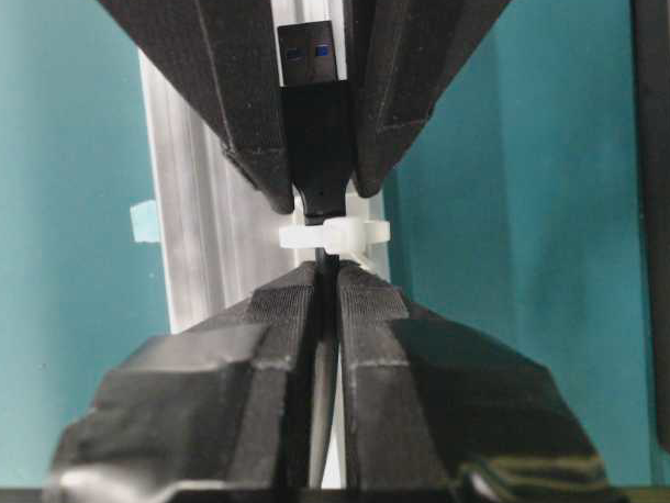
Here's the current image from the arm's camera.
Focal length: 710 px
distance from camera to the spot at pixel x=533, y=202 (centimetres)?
22.0 centimetres
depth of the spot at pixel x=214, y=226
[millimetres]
186 millimetres
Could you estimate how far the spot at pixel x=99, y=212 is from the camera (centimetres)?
20.8 centimetres
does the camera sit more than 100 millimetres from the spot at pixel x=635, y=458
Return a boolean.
true
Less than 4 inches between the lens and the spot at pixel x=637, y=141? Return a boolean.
false
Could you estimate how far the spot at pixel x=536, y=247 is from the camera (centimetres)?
22.1 centimetres
